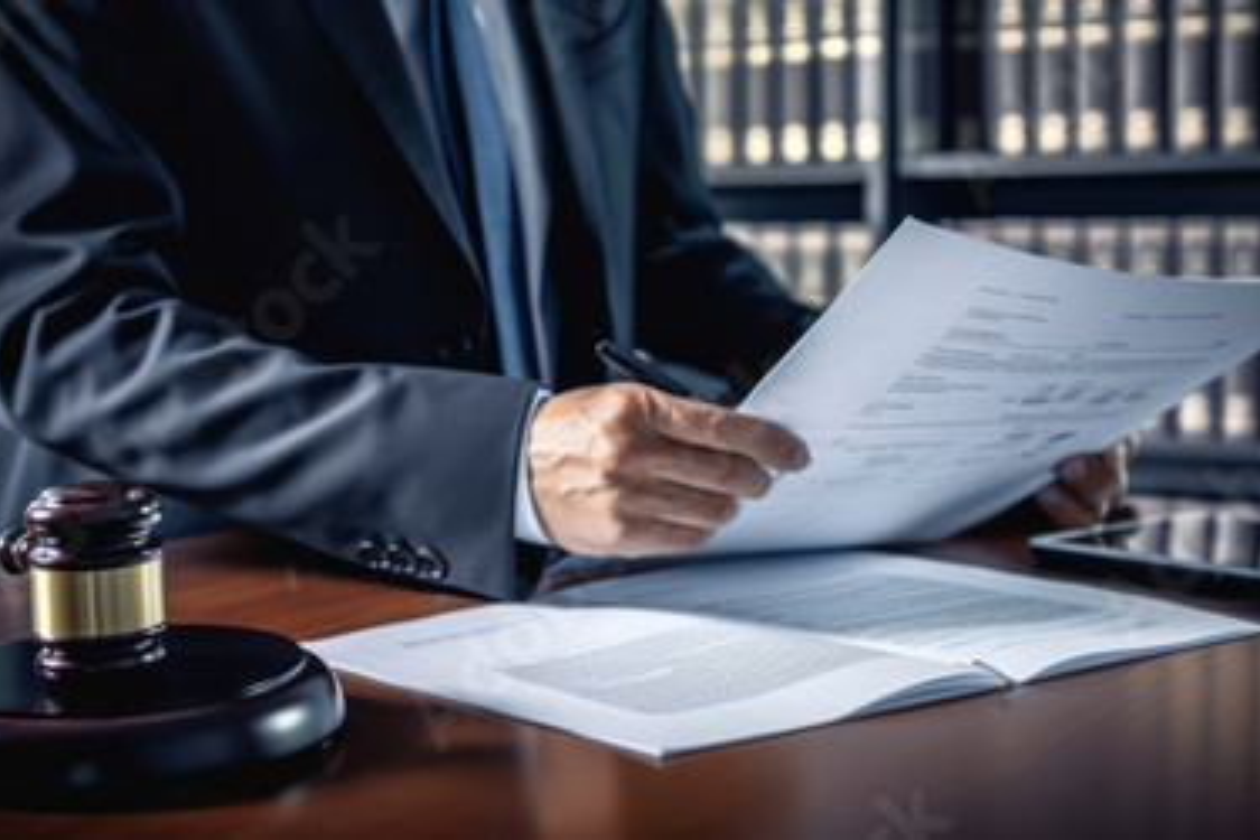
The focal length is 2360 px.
farther from lens, the round wooden sound block near (112, 724) or the shirt cuff near (525, 498) ... the shirt cuff
grip width for the black pen near (640, 371) ... 0.010 m
